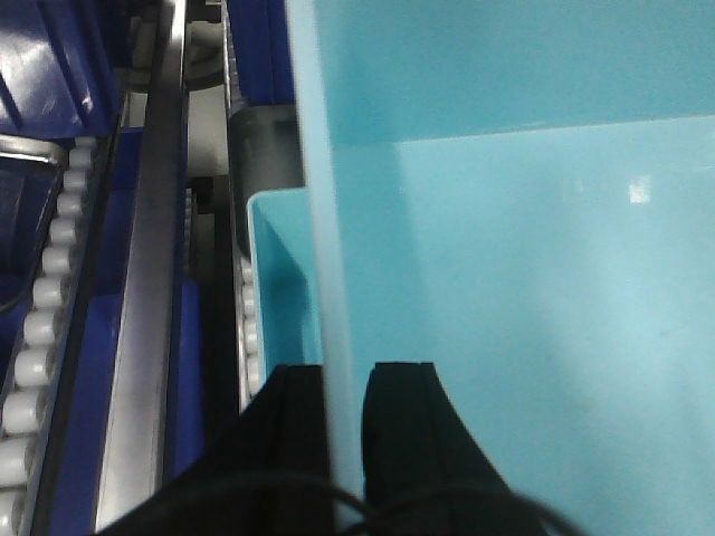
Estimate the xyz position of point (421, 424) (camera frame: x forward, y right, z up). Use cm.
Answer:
(8.7, 1.2, -2.9)

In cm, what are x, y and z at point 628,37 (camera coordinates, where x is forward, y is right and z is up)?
(21.9, 11.2, 8.1)

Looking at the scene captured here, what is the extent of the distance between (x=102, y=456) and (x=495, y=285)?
29.6cm

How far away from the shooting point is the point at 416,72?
220mm

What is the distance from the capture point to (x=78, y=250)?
20.78 inches

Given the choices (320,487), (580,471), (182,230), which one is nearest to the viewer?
(320,487)

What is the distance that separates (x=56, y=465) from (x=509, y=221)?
349 mm

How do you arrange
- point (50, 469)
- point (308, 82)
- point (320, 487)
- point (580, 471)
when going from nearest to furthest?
point (320, 487), point (308, 82), point (580, 471), point (50, 469)

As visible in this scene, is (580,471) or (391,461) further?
(580,471)

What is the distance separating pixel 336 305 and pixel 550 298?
0.123 meters

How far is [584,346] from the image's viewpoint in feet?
0.648

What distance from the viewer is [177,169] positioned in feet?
1.824

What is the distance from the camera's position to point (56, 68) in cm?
51.2

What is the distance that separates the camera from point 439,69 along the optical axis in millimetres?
221

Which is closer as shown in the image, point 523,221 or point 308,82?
point 308,82

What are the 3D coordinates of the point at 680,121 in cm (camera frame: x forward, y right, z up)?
(22.4, 13.6, 4.9)

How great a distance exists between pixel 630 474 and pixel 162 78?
0.627 meters

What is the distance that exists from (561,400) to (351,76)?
14.2cm

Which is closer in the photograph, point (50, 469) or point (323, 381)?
point (323, 381)

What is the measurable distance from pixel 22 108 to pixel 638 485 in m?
0.570

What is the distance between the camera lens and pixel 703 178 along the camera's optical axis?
0.214 meters

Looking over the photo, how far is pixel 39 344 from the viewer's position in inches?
17.35

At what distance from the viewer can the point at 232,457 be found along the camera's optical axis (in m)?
0.080
